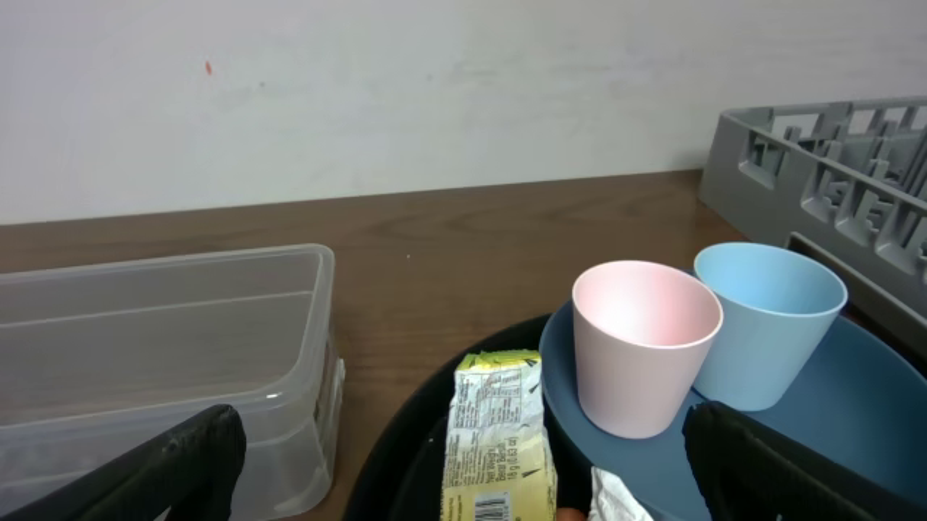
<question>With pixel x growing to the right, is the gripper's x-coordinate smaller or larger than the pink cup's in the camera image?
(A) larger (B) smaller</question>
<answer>(B)</answer>
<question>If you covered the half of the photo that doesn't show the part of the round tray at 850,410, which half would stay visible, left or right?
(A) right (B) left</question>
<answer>(A)</answer>
